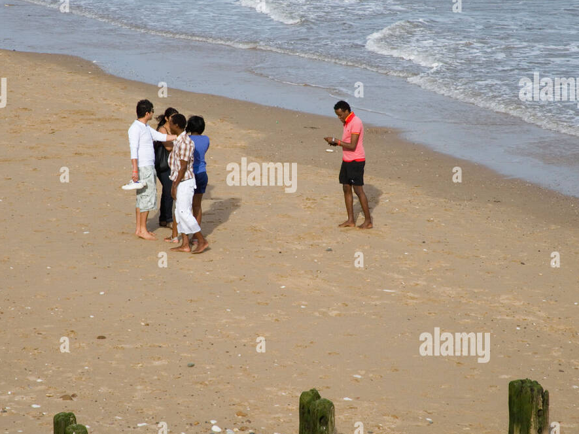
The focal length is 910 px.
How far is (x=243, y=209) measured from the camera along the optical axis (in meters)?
11.5

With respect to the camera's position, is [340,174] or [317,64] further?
[317,64]

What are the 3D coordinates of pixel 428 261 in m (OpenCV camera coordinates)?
(1.55, 0.49, 10.15)

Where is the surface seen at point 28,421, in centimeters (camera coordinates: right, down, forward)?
(-190, 149, 655)

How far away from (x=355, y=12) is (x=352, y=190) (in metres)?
14.6

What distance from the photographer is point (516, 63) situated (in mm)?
19825

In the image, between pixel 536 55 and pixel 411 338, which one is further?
pixel 536 55

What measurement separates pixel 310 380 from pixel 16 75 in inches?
460

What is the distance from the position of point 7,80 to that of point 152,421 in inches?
452

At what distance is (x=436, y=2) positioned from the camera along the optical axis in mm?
26428

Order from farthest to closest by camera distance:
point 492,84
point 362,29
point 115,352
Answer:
point 362,29 > point 492,84 > point 115,352

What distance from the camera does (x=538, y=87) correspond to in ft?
59.1

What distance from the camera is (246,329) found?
8318 mm

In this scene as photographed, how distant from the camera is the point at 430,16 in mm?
24517

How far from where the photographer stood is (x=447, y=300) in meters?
9.15

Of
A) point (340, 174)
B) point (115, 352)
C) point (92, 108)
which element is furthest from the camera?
point (92, 108)

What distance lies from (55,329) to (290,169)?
18.9ft

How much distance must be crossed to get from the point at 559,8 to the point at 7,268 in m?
20.3

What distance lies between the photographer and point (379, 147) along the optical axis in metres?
14.4

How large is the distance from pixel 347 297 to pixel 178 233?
7.53 feet

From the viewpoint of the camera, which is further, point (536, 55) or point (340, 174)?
point (536, 55)

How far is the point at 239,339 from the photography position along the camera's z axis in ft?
26.7

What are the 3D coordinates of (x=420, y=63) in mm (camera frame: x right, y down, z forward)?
(2870, -3369, 19933)
